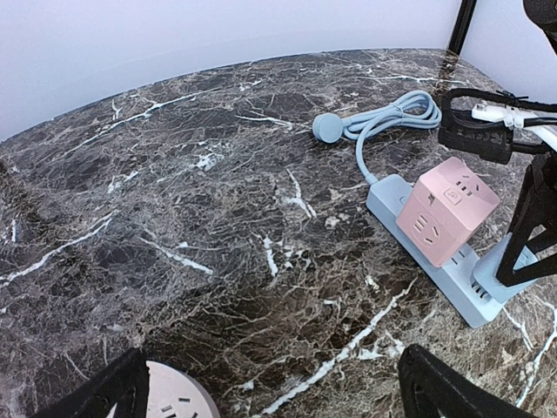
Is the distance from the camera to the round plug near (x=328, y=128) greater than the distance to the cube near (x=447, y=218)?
yes
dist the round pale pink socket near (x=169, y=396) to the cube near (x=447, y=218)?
233 mm
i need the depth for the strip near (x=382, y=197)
272 mm
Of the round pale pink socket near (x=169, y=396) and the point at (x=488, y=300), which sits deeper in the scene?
the point at (x=488, y=300)
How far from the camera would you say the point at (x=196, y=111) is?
405 mm
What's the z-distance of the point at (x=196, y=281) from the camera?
250 mm
